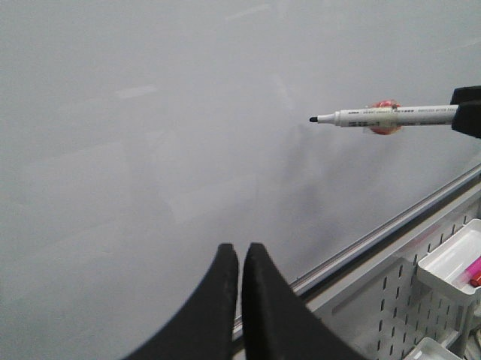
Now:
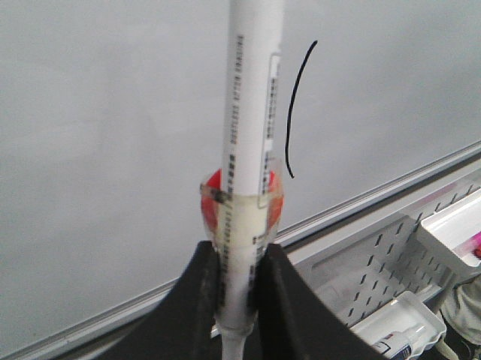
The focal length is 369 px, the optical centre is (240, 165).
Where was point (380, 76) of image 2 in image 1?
[349, 146]
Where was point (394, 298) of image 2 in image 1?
[416, 346]
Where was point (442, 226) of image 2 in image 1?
[438, 265]
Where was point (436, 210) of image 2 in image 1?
[428, 250]
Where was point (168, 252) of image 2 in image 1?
hidden
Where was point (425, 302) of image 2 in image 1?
[447, 347]
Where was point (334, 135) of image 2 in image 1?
[325, 194]
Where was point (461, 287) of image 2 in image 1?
[479, 331]
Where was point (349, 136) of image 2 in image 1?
[337, 193]
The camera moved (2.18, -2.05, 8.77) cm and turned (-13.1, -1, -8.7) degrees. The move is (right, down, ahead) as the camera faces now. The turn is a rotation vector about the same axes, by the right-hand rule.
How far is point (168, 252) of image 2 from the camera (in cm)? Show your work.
Match in image 1: hidden, so can't triangulate
Depth ≈ 26.1 cm
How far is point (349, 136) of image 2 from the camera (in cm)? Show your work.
Match in image 1: (337, 193)
Lens distortion: small
Without the rotation = (337, 193) rotated by (13.1, 1, 8.7) degrees = (345, 123)
Parallax in y = 123 − 136 = -13 px
Pixels from centre = 123 − 165 = -42 px
Depth = (focal length × move down − pixels from centre × move ahead) ÷ parallax = (369 × (-2.05) − (-42) × 8.77) ÷ (-13) = (-756.45 − (-368.34)) ÷ (-13) = -388.11 ÷ (-13) = 29.9 cm
